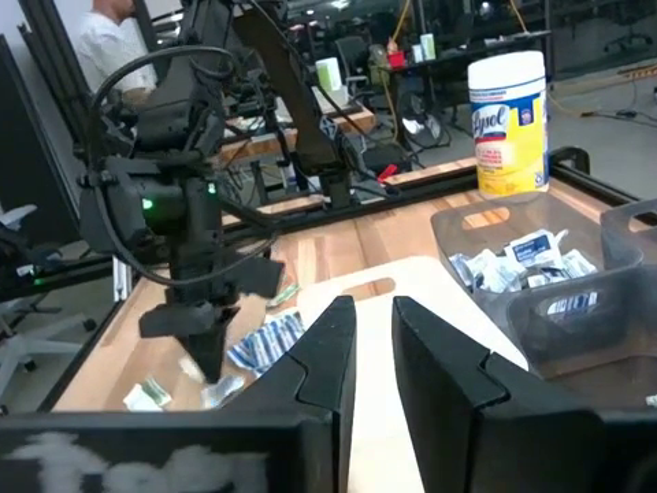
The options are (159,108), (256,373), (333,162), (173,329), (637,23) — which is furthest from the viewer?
(637,23)

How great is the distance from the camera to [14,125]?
3.681m

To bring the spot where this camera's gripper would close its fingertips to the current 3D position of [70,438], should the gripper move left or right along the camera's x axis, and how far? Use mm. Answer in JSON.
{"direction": "left", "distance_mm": 33}

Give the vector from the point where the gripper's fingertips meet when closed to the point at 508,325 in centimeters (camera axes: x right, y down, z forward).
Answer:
(12.4, 4.2, 22.7)

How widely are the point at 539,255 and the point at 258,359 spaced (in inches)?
12.24

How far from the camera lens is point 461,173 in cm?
82.0

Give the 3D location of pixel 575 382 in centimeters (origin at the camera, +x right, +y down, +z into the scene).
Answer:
(19.9, 10.9, 35.1)

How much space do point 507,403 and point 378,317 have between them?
15.45 inches

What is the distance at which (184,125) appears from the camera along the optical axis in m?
0.393

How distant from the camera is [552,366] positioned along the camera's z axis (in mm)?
361

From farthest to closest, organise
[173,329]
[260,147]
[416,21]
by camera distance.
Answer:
[416,21]
[260,147]
[173,329]

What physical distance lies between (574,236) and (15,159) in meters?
4.432

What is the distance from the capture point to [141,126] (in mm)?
412

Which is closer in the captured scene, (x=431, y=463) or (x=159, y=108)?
(x=431, y=463)

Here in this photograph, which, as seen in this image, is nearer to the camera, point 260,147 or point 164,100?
point 164,100

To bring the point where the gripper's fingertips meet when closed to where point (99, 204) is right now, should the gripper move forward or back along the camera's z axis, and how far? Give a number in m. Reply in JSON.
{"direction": "forward", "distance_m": 0.236}

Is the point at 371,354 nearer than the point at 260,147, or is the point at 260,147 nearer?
the point at 371,354

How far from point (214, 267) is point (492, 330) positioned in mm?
251

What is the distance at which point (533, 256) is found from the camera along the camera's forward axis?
0.450 metres

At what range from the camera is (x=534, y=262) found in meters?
0.446

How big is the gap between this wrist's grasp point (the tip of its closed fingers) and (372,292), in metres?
0.338

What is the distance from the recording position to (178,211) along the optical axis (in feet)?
1.277

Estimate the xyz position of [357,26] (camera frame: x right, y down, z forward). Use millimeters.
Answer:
(278, -2061, 4153)

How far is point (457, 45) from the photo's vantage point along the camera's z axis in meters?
4.319

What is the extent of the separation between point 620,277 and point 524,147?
362mm

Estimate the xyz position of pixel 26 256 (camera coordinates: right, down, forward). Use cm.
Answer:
(-55.0, 1.9, 82.1)

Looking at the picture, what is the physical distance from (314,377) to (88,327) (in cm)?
287.3
